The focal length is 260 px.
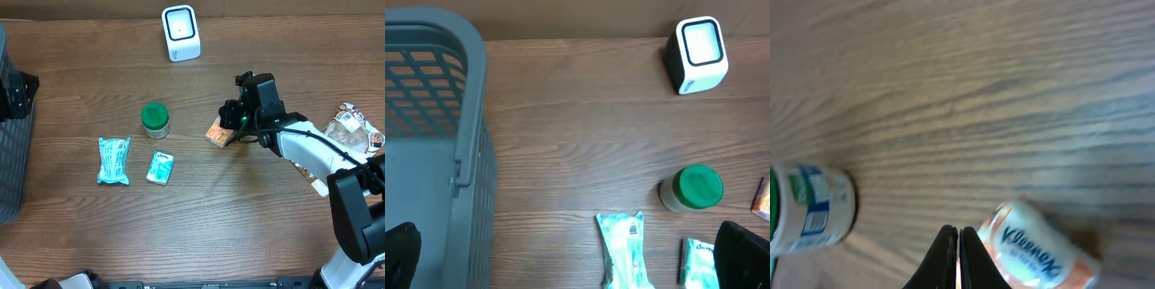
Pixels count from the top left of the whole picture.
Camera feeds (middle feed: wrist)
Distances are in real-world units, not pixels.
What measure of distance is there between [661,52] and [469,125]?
0.505 metres

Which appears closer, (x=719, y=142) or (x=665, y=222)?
(x=665, y=222)

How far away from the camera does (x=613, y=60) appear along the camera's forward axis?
57.3 cm

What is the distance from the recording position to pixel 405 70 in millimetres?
327

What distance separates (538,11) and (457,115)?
0.285m

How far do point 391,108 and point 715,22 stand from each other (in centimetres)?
59.4

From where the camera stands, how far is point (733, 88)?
568 millimetres

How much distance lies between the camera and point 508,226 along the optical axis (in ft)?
1.439

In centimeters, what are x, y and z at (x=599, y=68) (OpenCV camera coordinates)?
(4.4, -16.2, 56.3)

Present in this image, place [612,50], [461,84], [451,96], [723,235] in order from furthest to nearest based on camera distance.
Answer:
[612,50] → [451,96] → [461,84] → [723,235]

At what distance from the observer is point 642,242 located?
447 millimetres

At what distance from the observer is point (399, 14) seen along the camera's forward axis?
0.771 ft

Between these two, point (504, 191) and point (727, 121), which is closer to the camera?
point (504, 191)

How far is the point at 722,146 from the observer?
519 mm

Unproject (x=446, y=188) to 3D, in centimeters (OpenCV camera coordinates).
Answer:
(-23.3, 7.7, 44.4)

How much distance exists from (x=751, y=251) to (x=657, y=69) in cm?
54.3

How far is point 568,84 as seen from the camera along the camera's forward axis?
545 mm

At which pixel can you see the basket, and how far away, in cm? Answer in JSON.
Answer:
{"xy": [468, 96], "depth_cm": 21.4}
